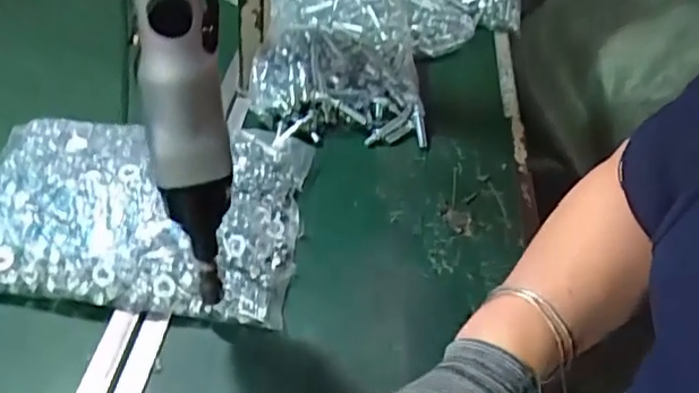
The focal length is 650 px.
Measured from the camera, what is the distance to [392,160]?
659 mm

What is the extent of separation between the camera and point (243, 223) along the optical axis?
20.55 inches

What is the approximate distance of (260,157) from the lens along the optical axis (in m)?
0.59

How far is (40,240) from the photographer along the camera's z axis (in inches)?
18.95

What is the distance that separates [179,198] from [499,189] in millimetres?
344

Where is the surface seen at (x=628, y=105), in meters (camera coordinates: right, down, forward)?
(0.521, -0.170, 1.235)

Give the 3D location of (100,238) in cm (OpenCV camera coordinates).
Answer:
(-18.4, 3.1, 47.8)

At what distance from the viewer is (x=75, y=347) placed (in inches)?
18.89

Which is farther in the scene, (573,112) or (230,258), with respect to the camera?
(573,112)

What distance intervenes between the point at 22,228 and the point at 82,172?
0.210ft

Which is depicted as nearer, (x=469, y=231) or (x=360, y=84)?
(x=469, y=231)

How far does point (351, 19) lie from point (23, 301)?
44.4cm

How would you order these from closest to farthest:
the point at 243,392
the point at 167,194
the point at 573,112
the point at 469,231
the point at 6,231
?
the point at 167,194, the point at 243,392, the point at 6,231, the point at 469,231, the point at 573,112

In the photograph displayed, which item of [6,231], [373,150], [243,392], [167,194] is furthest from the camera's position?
[373,150]

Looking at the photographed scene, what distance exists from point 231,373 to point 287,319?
0.06 metres

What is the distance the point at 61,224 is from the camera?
0.49 metres

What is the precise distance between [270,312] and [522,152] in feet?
1.08

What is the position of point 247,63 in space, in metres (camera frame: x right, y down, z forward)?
(-0.102, -0.133, 0.647)

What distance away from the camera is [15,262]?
1.560 ft

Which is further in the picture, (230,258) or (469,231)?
(469,231)

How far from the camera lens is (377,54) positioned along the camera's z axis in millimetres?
694

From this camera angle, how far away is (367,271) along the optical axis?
537 millimetres

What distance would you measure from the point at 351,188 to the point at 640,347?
27.9 cm
